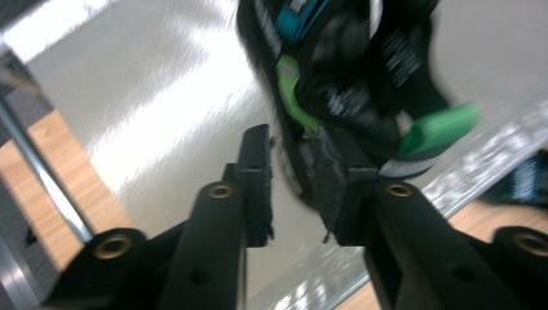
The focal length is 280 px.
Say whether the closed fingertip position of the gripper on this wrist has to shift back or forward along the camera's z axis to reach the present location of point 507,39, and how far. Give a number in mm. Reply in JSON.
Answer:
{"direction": "forward", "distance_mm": 219}

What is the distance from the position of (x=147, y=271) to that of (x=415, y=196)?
6.9cm

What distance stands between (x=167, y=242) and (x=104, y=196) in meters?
0.35

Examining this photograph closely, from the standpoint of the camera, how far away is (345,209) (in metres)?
0.08

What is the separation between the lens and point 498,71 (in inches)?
12.68

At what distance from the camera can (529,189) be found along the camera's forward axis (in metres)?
0.33

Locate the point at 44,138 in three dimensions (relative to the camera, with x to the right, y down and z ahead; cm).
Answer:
(-29.7, -2.1, 36.0)

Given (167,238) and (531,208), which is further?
(531,208)

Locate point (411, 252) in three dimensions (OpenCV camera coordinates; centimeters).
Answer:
(2.8, 2.0, 5.6)

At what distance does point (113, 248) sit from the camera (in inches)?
2.36

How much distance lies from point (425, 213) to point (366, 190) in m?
0.02

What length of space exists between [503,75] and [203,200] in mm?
390

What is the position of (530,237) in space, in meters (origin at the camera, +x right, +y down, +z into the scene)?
(0.058, 0.019, 0.063)

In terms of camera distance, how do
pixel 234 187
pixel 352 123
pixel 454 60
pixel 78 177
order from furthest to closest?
pixel 78 177
pixel 454 60
pixel 352 123
pixel 234 187

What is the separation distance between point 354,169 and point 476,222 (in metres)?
0.36

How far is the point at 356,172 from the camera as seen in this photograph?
80 millimetres

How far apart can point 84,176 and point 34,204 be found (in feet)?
0.25

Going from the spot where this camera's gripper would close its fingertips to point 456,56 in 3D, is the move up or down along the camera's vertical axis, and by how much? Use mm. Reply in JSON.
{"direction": "up", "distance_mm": 112}

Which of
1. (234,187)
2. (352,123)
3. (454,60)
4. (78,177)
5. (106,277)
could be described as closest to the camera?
(106,277)

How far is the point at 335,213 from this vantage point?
0.289 feet

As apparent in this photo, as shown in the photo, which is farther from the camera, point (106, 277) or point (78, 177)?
point (78, 177)

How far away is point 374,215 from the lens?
0.08 metres

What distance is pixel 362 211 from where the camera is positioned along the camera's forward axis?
84mm

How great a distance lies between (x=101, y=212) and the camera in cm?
35.3

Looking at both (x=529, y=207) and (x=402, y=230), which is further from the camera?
(x=529, y=207)

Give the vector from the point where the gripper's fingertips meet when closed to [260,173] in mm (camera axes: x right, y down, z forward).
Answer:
(-9, 10, -26)

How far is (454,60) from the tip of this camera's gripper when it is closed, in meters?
0.32
